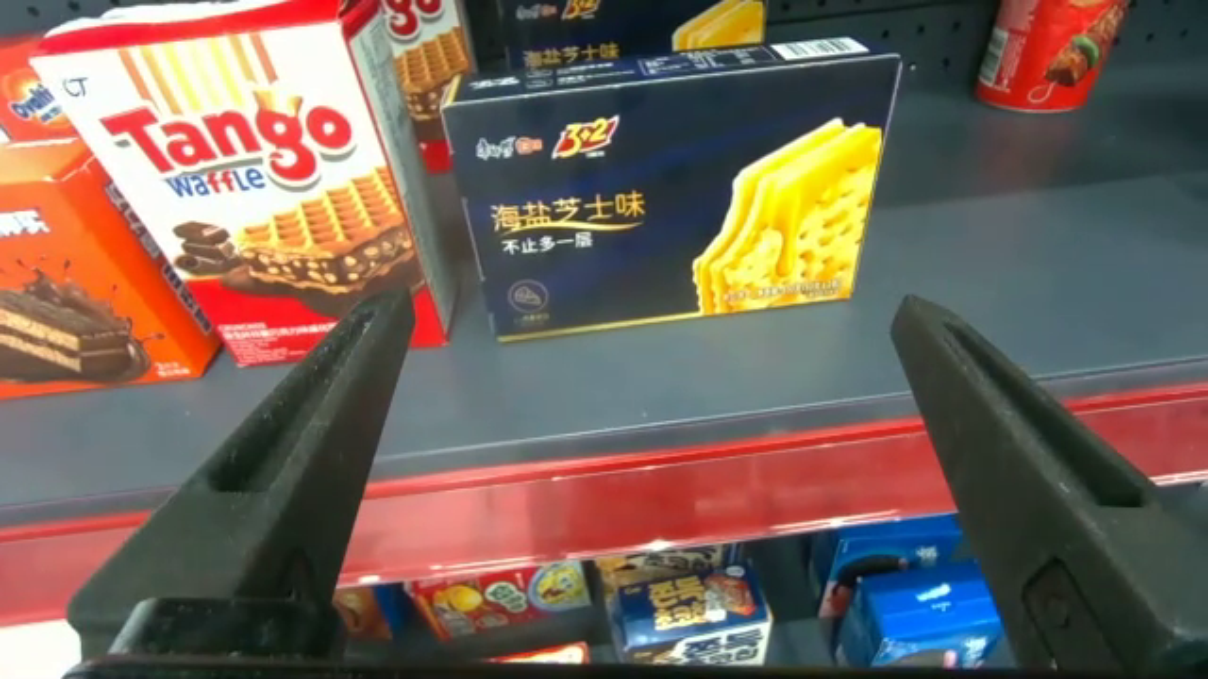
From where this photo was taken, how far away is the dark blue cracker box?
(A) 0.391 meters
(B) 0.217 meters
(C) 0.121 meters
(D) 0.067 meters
(B)
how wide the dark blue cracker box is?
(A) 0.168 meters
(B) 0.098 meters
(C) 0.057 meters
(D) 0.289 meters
(B)
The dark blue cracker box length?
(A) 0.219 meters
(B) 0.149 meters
(B)
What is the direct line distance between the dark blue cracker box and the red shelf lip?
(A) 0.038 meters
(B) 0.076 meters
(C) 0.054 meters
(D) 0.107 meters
(D)
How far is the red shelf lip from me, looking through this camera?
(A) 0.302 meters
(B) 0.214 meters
(B)
